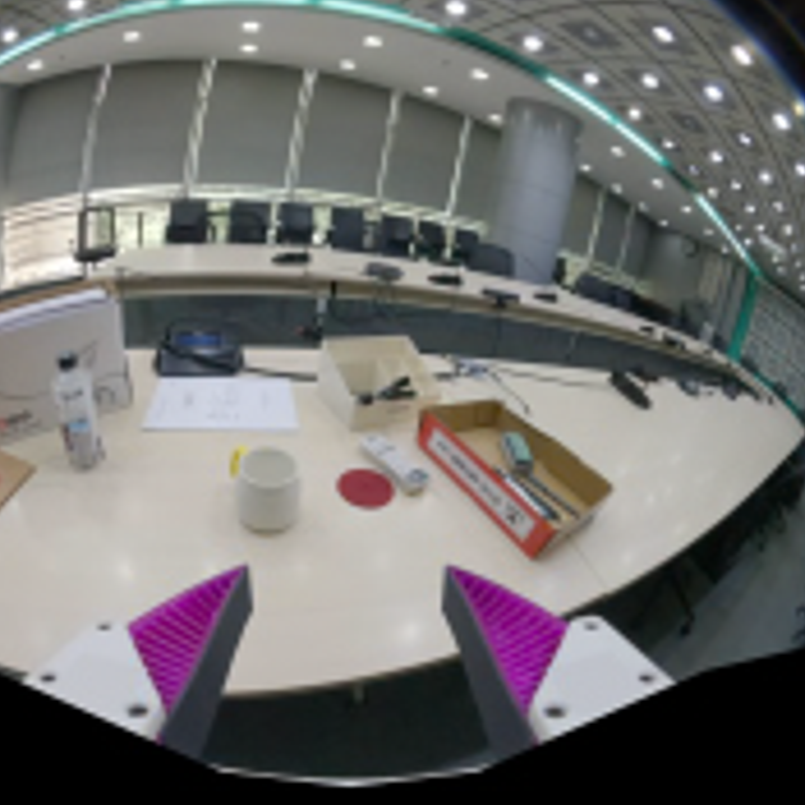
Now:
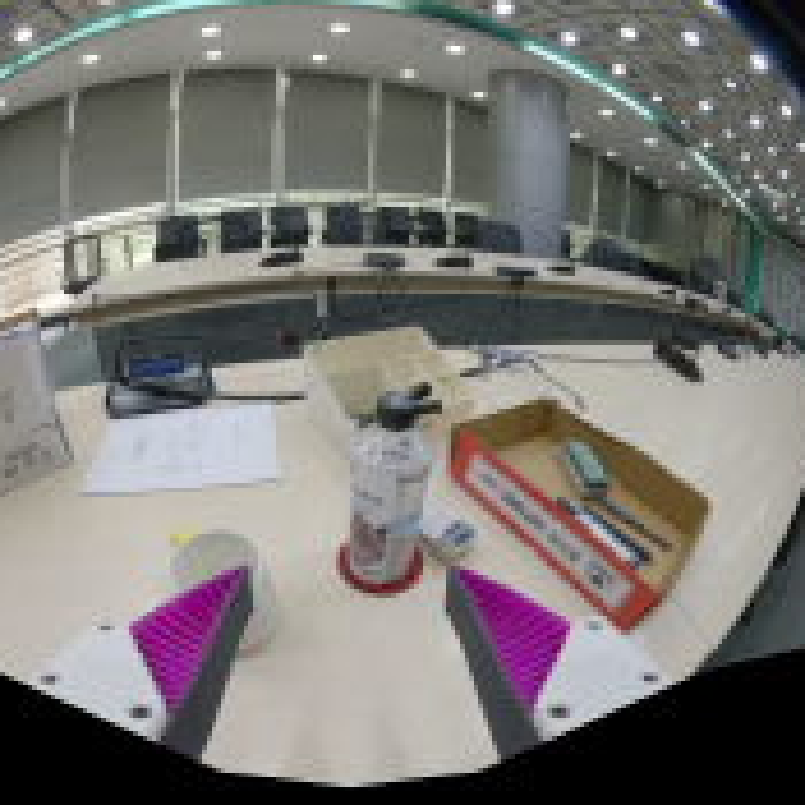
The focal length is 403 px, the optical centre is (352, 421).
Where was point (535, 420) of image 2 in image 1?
[486, 415]
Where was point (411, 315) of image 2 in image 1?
[401, 323]
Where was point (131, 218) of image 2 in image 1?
[146, 195]
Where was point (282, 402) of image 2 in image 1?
[299, 380]
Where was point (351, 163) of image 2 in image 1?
[364, 169]
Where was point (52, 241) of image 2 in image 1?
[68, 208]
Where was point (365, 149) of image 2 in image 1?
[378, 157]
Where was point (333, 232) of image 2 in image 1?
[338, 235]
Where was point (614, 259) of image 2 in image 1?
[600, 292]
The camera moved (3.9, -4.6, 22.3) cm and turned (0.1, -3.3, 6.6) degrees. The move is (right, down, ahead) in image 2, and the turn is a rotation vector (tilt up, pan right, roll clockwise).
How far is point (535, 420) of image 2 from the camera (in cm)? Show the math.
Match in image 1: (486, 415)
Lens distortion: too large to triangulate
Depth ≈ 59.7 cm
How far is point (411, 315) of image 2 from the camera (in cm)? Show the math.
Match in image 1: (401, 323)
Lens distortion: small
With the camera's turn undone = (401, 323) rotated by (-0.1, 3.3, -6.6) degrees = (413, 317)
Shift in x = 413 - 411 = 2 px, too small to triangulate
Depth ≈ 224.1 cm
